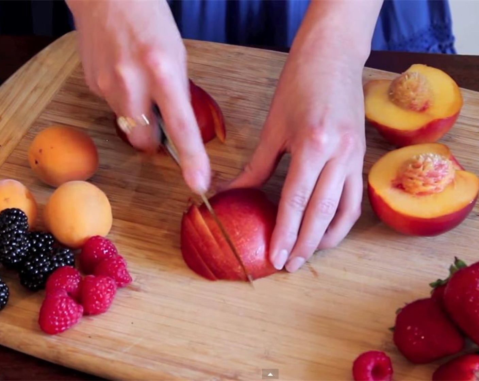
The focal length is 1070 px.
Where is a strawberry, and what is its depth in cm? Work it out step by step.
Pixel: (426, 332)
Edges: (396, 315), (459, 350)
Span in pixels = sqrt((459 - 396)**2 + (350 - 315)**2) = 72 px
True span ~ 4.1 cm
Distance = focal length * true span / span in pixels = 1070 * 4.1 / 72 = 60.9 cm
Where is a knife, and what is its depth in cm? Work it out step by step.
Pixel: (203, 197)
Edges: (153, 106), (252, 284)
Span in pixels = sqrt((252 - 153)**2 + (284 - 106)**2) = 204 px
True span ~ 12.6 cm
Distance = focal length * true span / span in pixels = 1070 * 12.6 / 204 = 66.1 cm
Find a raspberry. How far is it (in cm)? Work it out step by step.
Pixel: (59, 312)
Edges: (40, 328), (73, 299)
Span in pixels = sqrt((73 - 40)**2 + (328 - 299)**2) = 44 px
True span ~ 2.5 cm
Distance = focal length * true span / span in pixels = 1070 * 2.5 / 44 = 60.8 cm
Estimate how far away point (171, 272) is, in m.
0.664
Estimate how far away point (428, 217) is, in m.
0.664
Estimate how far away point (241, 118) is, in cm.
76.6
